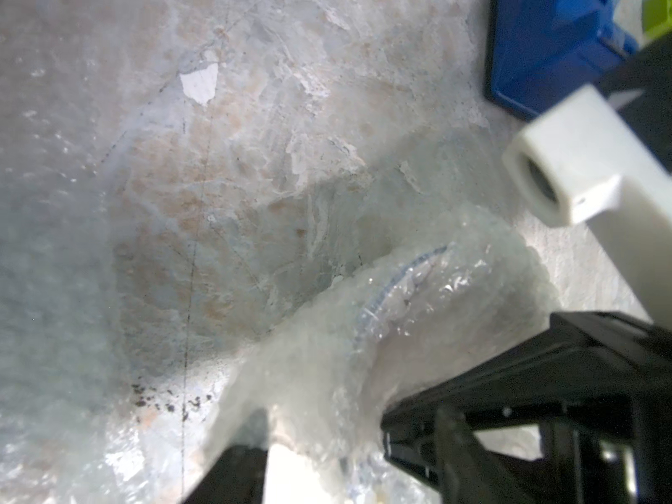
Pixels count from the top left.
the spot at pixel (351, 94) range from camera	168 millimeters.
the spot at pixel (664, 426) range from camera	66 millimeters.
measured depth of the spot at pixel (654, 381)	70 millimeters.
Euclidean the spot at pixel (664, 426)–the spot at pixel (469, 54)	221 millimeters.
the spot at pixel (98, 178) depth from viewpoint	127 millimeters.
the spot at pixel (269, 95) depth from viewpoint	152 millimeters.
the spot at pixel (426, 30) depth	187 millimeters.
